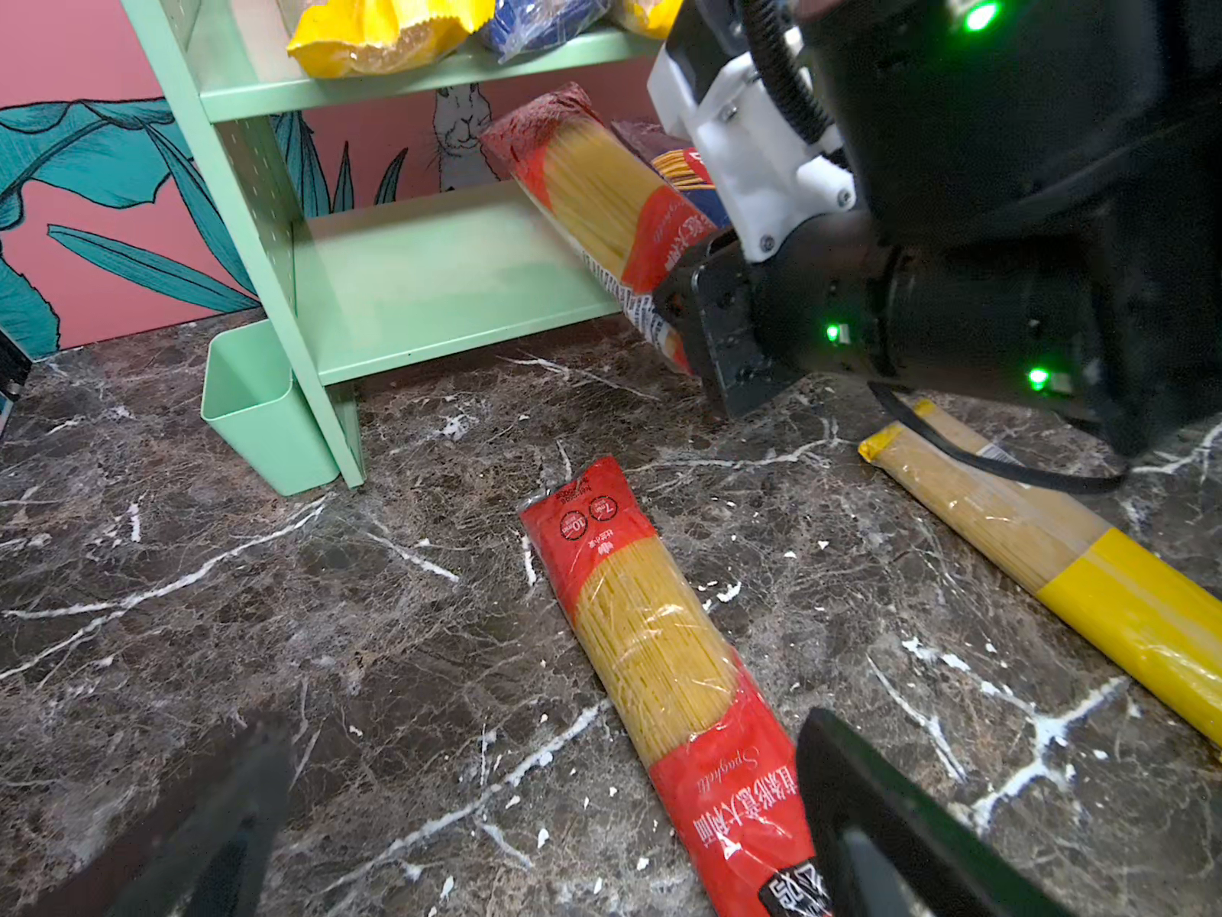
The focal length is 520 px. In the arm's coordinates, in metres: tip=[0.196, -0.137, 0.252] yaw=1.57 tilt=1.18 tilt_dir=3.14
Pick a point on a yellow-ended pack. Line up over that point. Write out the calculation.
Yellow-ended pack: pixel (1005, 510)
Spot straight below the gripper: (539, 859)
Error right in the image: about 0.340 m
Error up in the image: about 0.179 m
Image right, in the arm's axes = (cos(yaw), sin(yaw)) = (cos(1.57), sin(1.57)) = (0.001, 1.000)
Image up, in the arm's axes = (-sin(yaw), cos(yaw)) = (-1.000, 0.001)
Move = error right * image right + error up * image up = 0.340 * (0.001, 1.000) + 0.179 * (-1.000, 0.001) = (-0.179, 0.340) m
New position = tip + move = (0.196, -0.137) + (-0.179, 0.340) = (0.017, 0.203) m
Distance to move = sqrt((-0.179)^2 + 0.340^2) = 0.384 m
Lined up before the move (within 0.02 m)? 0.384 >= 0.02, so no
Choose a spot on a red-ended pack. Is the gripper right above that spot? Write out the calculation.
Red-ended pack: pixel (715, 746)
Spot straight below the gripper: (539, 859)
Error right in the image: about 0.096 m
Error up in the image: about 0.041 m
Image right, in the arm's axes = (cos(yaw), sin(yaw)) = (cos(1.57), sin(1.57)) = (0.001, 1.000)
Image up, in the arm's axes = (-sin(yaw), cos(yaw)) = (-1.000, 0.001)
Move = error right * image right + error up * image up = 0.096 * (0.001, 1.000) + 0.041 * (-1.000, 0.001) = (-0.041, 0.096) m
New position = tip + move = (0.196, -0.137) + (-0.041, 0.096) = (0.155, -0.041) m
Distance to move = sqrt((-0.041)^2 + 0.096^2) = 0.104 m
Lined up (within 0.02 m)? 0.104 >= 0.02, so no
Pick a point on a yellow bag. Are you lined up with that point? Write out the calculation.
Yellow bag: pixel (353, 36)
Spot straight below the gripper: (539, 859)
Error right in the image: about -0.067 m
Error up in the image: about 0.217 m
Image right, in the arm's axes = (cos(yaw), sin(yaw)) = (cos(1.57), sin(1.57)) = (0.001, 1.000)
Image up, in the arm's axes = (-sin(yaw), cos(yaw)) = (-1.000, 0.001)
Move = error right * image right + error up * image up = -0.067 * (0.001, 1.000) + 0.217 * (-1.000, 0.001) = (-0.217, -0.067) m
New position = tip + move = (0.196, -0.137) + (-0.217, -0.067) = (-0.021, -0.204) m
Distance to move = sqrt((-0.217)^2 + (-0.067)^2) = 0.227 m
Lined up (within 0.02 m)? 0.227 >= 0.02, so no
